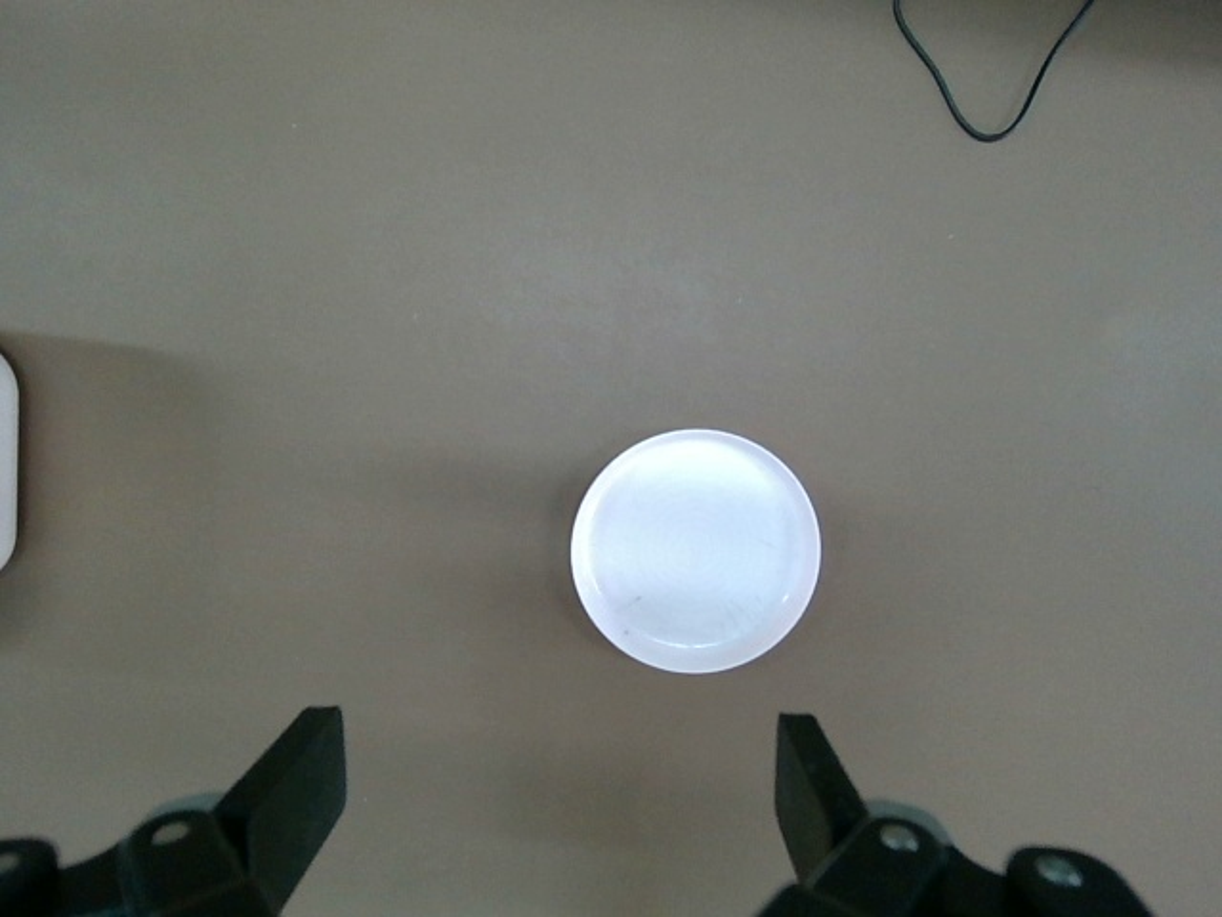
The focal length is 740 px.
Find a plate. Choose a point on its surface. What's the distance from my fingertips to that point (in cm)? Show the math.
Where the fingertips would meet: pixel (567, 730), depth ≈ 16.4 cm
Plate: pixel (697, 549), depth ≈ 56.4 cm
Ahead = object depth - fingertip depth = 56.4 - 16.4 = 40.0 cm
Right of the fingertips ≈ 7.3 cm
Down from the fingertips ≈ 0.7 cm
Total distance = sqrt(ahead^2 + right^2 + down^2) = sqrt(40.0^2 + 7.3^2 + 0.7^2) = 40.7 cm
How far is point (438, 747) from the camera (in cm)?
59.0
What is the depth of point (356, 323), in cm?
55.5
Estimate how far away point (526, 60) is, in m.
0.53
